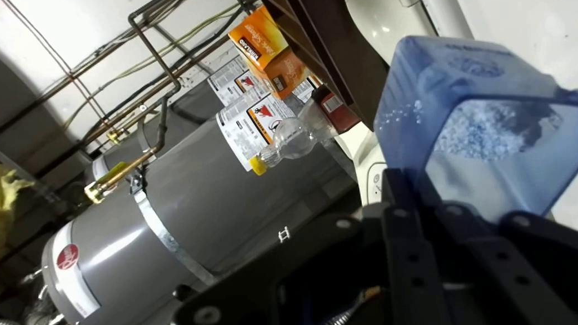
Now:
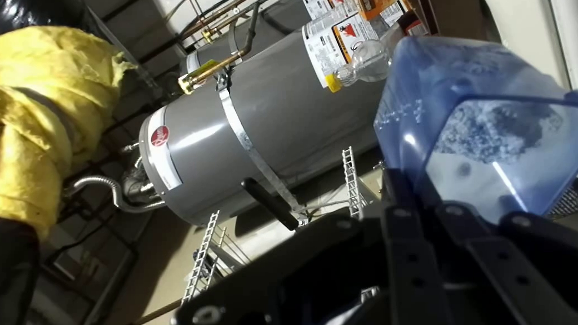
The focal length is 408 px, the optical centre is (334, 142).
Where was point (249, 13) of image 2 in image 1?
[158, 108]
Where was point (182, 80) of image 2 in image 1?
[89, 189]
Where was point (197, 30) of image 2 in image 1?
[101, 133]
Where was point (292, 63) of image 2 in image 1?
[210, 151]
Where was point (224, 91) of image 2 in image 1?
[139, 193]
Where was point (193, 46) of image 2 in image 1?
[98, 150]
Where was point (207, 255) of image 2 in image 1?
out of view
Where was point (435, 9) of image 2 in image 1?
[346, 80]
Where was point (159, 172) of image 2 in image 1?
[71, 299]
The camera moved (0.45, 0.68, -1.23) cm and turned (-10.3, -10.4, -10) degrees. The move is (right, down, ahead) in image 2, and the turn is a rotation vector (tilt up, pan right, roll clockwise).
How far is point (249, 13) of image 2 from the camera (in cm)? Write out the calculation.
Same point in image 1: (158, 108)
Lens distortion: small
With the camera's turn undone = (158, 108) rotated by (10.3, 10.4, 10) degrees = (250, 13)
Shift in x = 250 - 249 = 1 px, too small to triangulate
Depth by eye ≈ 204.5 cm
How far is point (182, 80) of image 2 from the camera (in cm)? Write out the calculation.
Same point in image 1: (89, 189)
Lens distortion: small
With the camera's turn undone = (89, 189) rotated by (10.3, 10.4, 10) degrees = (182, 81)
Shift in y = 81 - 80 = 1 px, too small to triangulate
Depth by eye ≈ 154.0 cm
